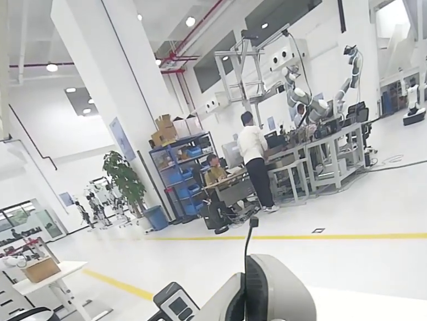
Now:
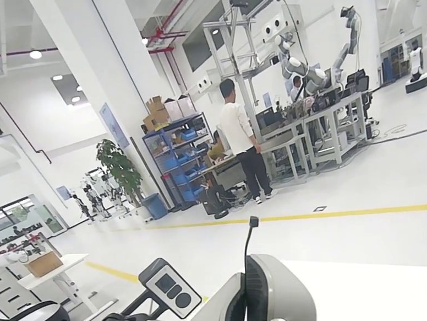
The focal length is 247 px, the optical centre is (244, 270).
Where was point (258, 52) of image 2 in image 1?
[265, 80]
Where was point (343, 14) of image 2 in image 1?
[346, 52]
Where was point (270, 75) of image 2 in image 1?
[275, 102]
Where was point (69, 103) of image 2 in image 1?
[80, 114]
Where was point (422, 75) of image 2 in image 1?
[419, 110]
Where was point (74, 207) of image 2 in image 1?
[75, 214]
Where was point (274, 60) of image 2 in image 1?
[280, 89]
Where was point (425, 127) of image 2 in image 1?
[420, 159]
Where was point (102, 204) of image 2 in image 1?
[104, 213]
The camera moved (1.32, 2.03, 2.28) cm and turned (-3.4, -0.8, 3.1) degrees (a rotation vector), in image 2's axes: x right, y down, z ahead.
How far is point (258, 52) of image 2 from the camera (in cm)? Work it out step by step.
Same point in image 1: (265, 80)
Lens distortion: small
With the camera's turn undone = (265, 80) rotated by (3.4, 0.8, -3.1) degrees = (258, 54)
Disparity in y = 54 - 52 = 2 px, too small to triangulate
Depth ≈ 402.3 cm
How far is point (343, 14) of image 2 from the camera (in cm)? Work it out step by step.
Same point in image 1: (346, 52)
Lens distortion: small
With the camera's turn undone = (346, 52) rotated by (3.4, 0.8, -3.1) degrees = (343, 17)
Disparity in y = 17 - 14 = 3 px, too small to triangulate
Depth ≈ 336.0 cm
